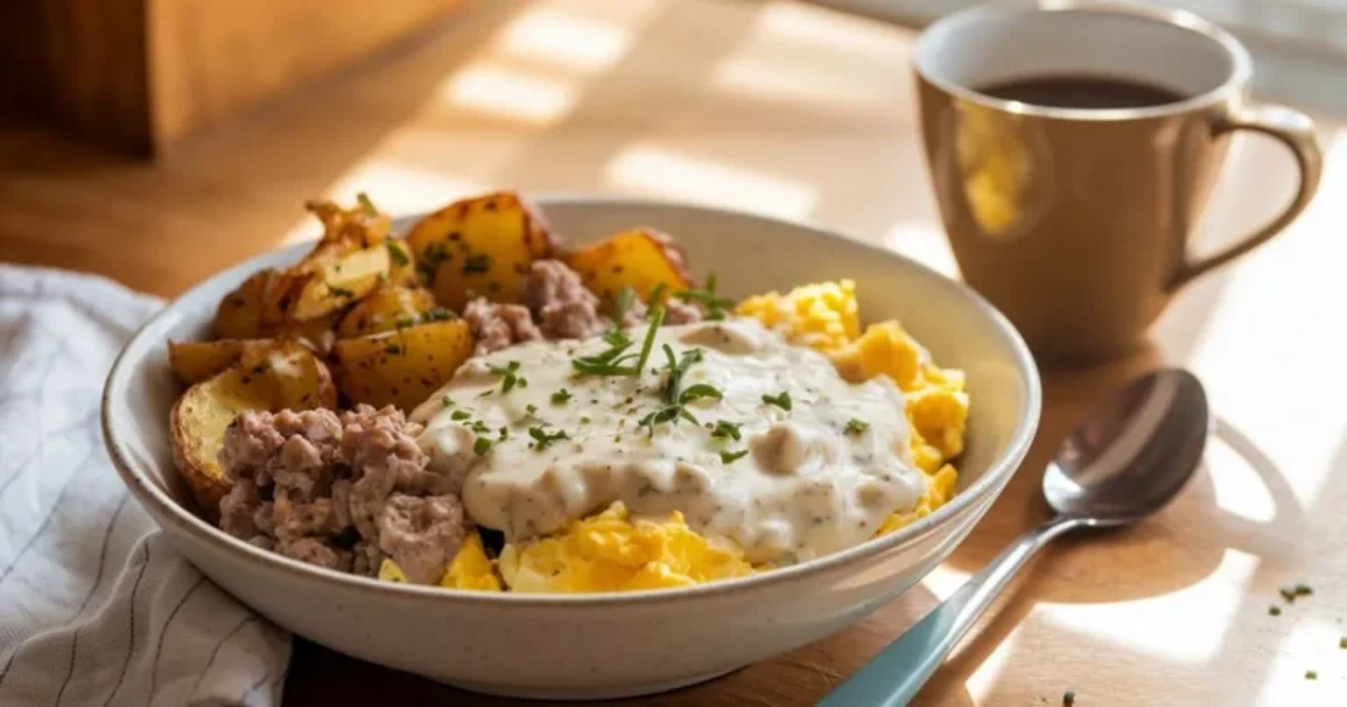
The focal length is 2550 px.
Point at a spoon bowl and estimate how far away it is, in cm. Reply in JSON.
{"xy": [1132, 451], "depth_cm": 63.4}
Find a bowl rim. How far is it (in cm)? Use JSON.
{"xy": [479, 599], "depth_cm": 50.2}
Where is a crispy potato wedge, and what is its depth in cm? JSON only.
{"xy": [234, 397], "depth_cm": 59.4}
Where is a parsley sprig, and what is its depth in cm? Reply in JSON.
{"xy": [620, 353], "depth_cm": 58.9}
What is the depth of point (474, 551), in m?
0.533
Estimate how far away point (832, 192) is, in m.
0.819
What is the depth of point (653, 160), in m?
0.845
